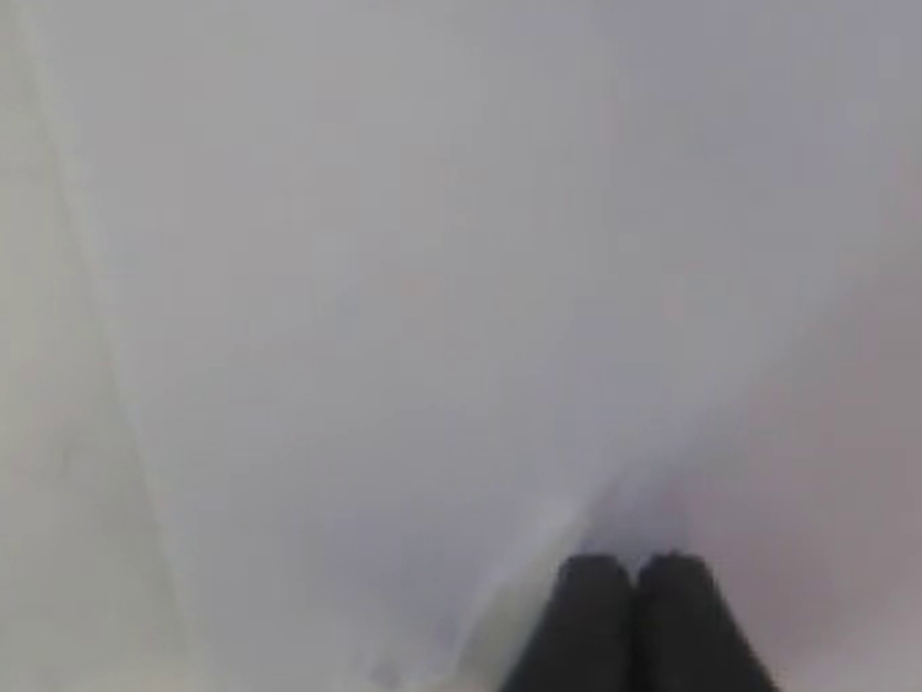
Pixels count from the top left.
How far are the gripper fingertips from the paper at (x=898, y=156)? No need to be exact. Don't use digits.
Two inches.
